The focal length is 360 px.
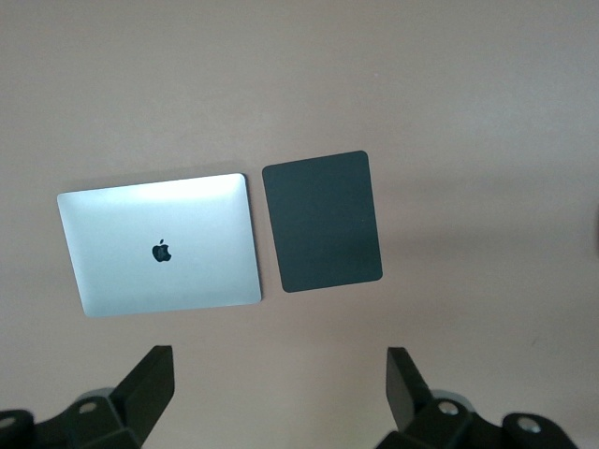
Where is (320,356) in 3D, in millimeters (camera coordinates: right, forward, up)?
(31, 619, -219)

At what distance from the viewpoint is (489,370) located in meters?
0.615

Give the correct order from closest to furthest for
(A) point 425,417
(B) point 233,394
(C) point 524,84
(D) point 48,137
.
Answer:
(A) point 425,417 → (C) point 524,84 → (D) point 48,137 → (B) point 233,394

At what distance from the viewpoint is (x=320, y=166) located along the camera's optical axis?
21.93 inches

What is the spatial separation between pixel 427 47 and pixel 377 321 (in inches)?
16.90

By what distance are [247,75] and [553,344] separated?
2.165ft

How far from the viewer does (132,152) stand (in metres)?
0.563

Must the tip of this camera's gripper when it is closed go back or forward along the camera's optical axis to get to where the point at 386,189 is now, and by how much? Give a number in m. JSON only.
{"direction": "forward", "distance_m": 0.398}

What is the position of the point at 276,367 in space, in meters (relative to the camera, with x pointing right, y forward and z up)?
(-0.045, 0.625, -0.240)

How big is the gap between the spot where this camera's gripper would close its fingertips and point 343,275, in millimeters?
432

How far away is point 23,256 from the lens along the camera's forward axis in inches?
23.62

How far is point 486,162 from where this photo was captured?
1.806 feet

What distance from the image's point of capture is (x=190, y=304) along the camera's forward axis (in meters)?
0.602

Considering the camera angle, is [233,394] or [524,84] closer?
[524,84]

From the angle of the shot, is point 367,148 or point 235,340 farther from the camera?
point 235,340

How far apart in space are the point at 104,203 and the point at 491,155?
1.992 ft

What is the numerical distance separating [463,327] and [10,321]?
2.539 feet

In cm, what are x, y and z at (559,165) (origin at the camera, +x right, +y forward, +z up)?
(39.2, 54.8, 9.7)

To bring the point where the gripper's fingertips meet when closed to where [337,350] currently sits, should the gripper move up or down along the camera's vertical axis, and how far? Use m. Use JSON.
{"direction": "down", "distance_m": 0.145}

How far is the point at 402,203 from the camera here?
565mm

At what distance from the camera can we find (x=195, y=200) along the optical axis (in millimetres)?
567

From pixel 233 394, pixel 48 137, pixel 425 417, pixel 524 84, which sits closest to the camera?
pixel 425 417

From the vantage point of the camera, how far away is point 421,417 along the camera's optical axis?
10.4 cm

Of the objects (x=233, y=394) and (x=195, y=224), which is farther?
(x=233, y=394)

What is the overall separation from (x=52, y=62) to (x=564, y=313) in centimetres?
89.9

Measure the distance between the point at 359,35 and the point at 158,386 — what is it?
1.747 feet

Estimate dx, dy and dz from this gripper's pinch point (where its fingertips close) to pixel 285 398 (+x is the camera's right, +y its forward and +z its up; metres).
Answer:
(-0.019, 0.472, -0.238)
